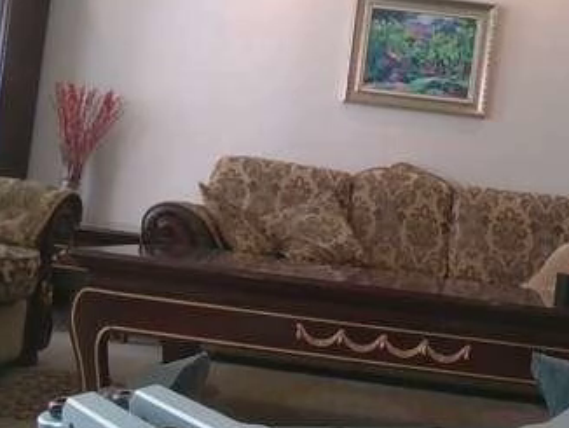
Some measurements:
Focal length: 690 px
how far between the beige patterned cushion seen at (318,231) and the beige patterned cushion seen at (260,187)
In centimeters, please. Looks like 44.9 centimetres.
